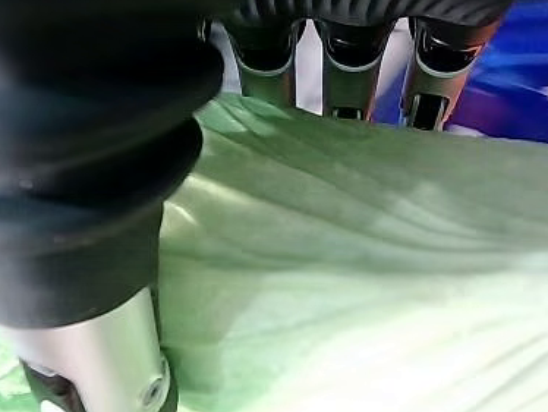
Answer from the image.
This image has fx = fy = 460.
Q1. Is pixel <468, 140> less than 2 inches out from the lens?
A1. No.

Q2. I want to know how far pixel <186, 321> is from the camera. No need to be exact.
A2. 4 inches.

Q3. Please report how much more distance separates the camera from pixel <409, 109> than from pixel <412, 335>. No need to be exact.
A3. 2 inches.

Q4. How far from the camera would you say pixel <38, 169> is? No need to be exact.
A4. 2 inches.

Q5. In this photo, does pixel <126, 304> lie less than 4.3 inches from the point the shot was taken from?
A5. Yes.

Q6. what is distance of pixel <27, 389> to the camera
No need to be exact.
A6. 4 inches.

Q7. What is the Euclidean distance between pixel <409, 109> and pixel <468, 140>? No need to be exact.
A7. 1 inch.

